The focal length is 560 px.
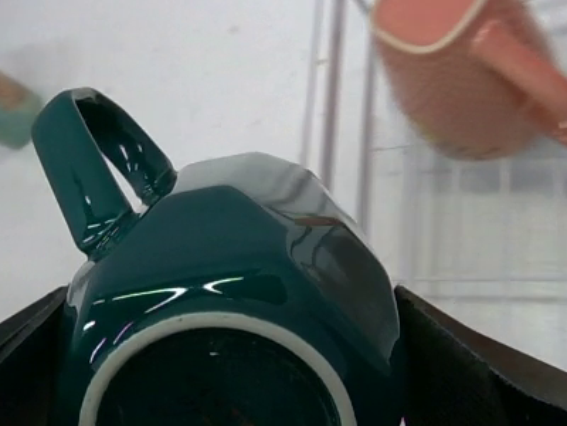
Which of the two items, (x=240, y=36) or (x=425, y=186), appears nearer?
(x=425, y=186)

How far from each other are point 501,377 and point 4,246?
0.632 metres

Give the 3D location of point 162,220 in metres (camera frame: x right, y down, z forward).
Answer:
(-0.024, 0.002, 0.110)

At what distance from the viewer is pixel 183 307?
8.9 cm

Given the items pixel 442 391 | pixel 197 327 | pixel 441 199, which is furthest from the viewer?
pixel 441 199

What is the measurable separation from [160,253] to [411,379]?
6.5 cm

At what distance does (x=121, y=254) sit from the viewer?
0.102 metres

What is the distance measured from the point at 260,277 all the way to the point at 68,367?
0.036 m

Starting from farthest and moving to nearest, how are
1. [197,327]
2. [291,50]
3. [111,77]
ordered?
[111,77] → [291,50] → [197,327]

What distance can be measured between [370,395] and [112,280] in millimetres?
48

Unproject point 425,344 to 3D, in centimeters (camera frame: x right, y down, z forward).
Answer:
(2.9, 2.7, 11.7)

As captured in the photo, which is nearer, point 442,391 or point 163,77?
point 442,391

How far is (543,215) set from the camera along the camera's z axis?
343 millimetres

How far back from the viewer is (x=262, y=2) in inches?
19.99

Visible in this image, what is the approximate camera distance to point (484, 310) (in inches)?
13.55

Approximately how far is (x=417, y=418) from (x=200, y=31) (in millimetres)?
484

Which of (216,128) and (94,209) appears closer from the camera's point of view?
(94,209)

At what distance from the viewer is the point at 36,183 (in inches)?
24.09

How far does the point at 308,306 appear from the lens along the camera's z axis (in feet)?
0.299

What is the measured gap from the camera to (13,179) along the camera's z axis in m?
0.639

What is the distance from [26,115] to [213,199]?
23.26 inches

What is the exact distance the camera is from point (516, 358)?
97mm

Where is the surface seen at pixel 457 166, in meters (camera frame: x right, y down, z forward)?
(0.113, -0.030, 0.377)
